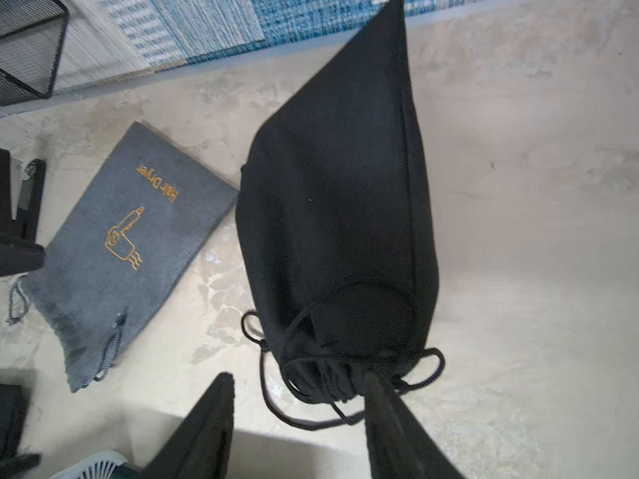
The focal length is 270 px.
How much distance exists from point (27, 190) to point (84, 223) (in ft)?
0.469

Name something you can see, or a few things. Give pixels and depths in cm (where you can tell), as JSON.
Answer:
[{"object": "flat grey pouch", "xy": [127, 249], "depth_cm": 31.3}, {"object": "bulging black drawstring pouch", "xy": [339, 207]}]

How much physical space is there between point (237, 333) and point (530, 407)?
0.770 ft

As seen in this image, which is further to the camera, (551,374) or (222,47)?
(222,47)

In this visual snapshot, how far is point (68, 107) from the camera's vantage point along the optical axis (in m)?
0.427

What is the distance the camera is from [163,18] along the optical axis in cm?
34.4

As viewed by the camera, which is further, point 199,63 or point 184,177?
point 199,63

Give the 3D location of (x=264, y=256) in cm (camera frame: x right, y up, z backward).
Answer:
(-4.8, -1.4, -22.8)

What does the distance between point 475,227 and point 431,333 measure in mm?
91

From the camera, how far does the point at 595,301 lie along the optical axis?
0.683ft

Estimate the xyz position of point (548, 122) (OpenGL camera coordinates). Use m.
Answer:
(0.197, 0.094, -0.247)

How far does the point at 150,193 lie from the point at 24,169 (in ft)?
0.914

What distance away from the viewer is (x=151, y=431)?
251 mm

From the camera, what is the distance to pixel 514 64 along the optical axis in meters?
0.268

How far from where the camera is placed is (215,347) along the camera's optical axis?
0.259m

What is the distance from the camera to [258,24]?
1.141 feet

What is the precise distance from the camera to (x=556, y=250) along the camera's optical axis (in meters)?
0.221

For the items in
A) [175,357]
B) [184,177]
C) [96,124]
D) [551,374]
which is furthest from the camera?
[96,124]
